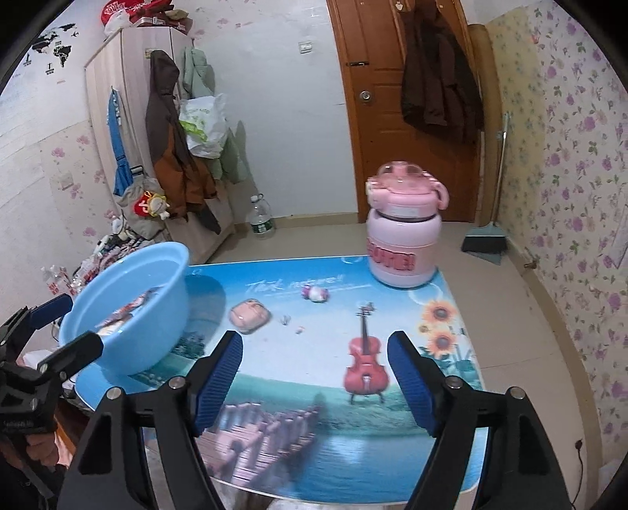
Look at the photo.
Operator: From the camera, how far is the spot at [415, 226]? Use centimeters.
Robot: 26.6
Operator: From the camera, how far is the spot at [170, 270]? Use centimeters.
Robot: 34.8
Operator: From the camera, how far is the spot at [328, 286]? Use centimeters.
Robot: 34.9
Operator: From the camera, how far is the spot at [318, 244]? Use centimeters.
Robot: 154.8
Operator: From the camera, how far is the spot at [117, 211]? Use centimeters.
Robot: 110.2
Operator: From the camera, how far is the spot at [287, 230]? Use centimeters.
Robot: 177.4
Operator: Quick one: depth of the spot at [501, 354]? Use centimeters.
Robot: 69.1
